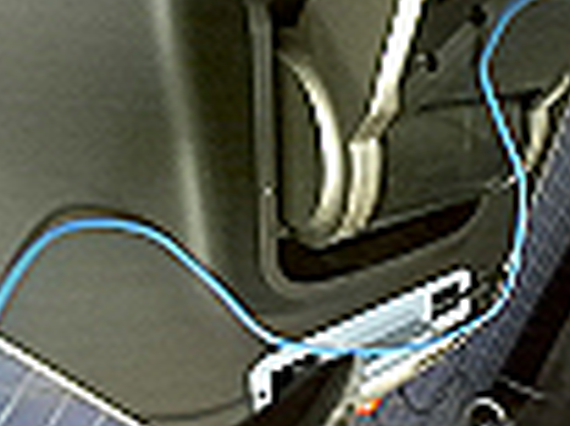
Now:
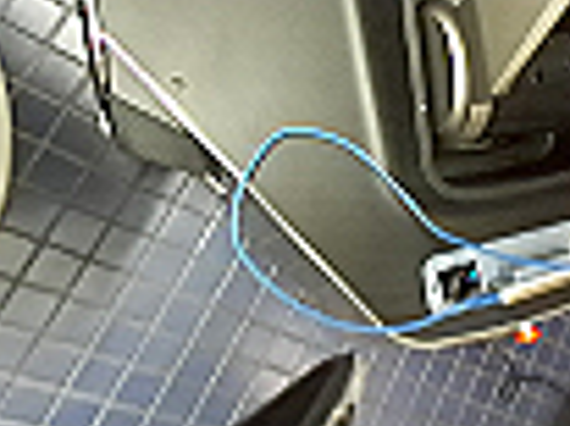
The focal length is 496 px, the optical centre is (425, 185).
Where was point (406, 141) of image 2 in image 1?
[246, 238]
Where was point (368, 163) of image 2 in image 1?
[179, 262]
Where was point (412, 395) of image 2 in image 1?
hidden
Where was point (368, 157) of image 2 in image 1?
[179, 261]
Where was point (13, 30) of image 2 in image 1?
out of view
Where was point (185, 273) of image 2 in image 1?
out of view
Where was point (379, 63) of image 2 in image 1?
[204, 123]
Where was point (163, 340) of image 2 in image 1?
out of view
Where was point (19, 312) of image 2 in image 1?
out of view
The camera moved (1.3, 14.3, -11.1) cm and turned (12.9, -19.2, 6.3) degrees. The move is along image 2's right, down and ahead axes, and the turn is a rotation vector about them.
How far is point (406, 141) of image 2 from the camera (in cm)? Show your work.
Same point in image 1: (246, 238)
Lens distortion: small
With the camera's turn undone = (246, 238) rotated by (-12.9, 19.2, -6.3) degrees = (428, 360)
Parallax in y = 360 − 141 = 219 px
Pixels from centre = 360 − 185 = 175 px
Depth = (focal length × move down − pixels from centre × move ahead) ÷ parallax = (496 × 14.3 − 175 × (-11.1)) ÷ 219 = (7092.8 − (-1942.5)) ÷ 219 = 9035.3 ÷ 219 = 41.3 cm
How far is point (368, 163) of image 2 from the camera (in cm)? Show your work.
Same point in image 1: (179, 262)
Lens distortion: small
With the camera's turn undone = (179, 262) rotated by (-12.9, 19.2, -6.3) degrees = (369, 387)
Parallax in y = 387 − 163 = 224 px
Pixels from centre = 387 − 185 = 202 px
Depth = (focal length × move down − pixels from centre × move ahead) ÷ parallax = (496 × 14.3 − 202 × (-11.1)) ÷ 224 = (7092.8 − (-2242.2)) ÷ 224 = 9335 ÷ 224 = 41.7 cm
